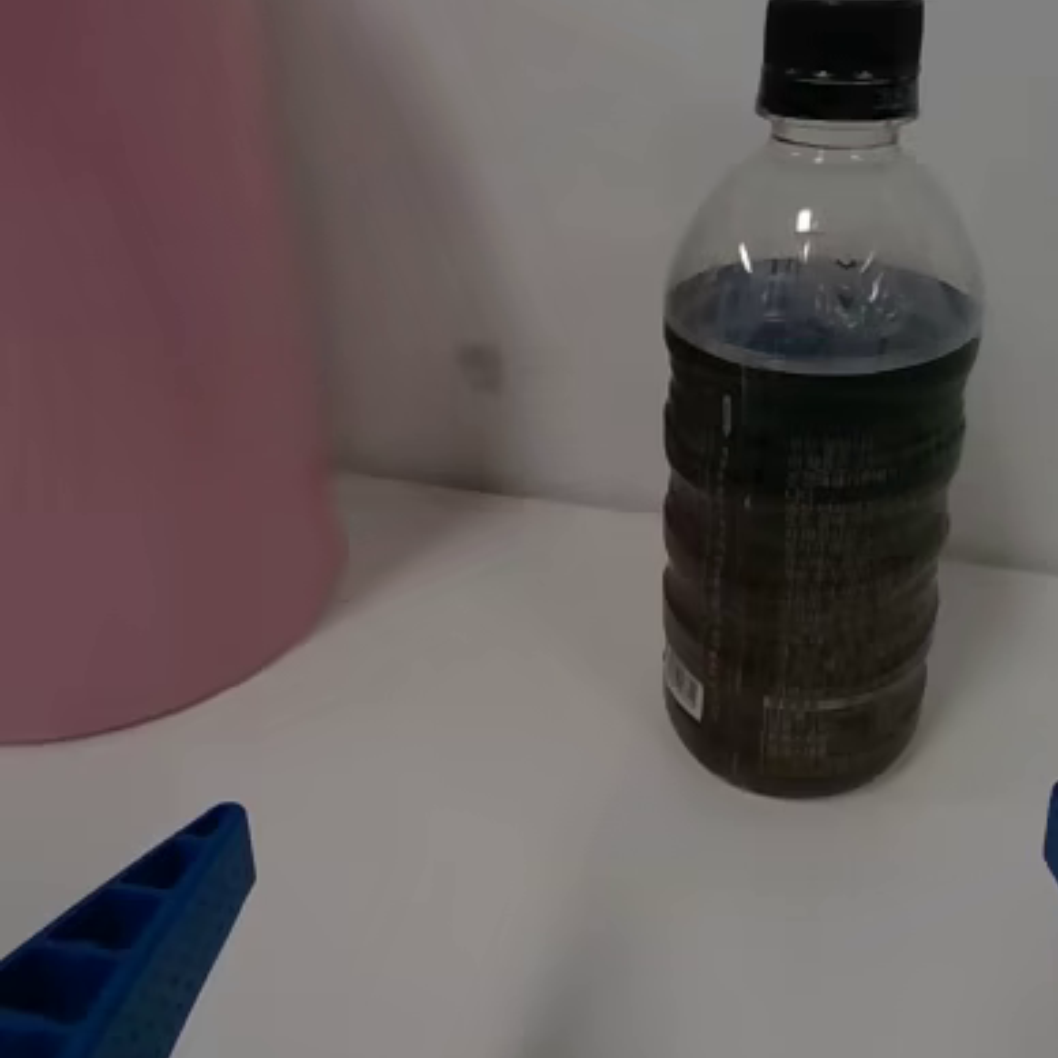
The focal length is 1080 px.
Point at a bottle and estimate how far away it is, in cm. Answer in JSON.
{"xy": [824, 334], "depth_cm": 21.2}
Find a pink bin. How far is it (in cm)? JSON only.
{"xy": [164, 478], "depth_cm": 28.2}
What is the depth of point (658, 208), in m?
0.344
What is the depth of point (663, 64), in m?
0.321
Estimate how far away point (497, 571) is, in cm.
36.6
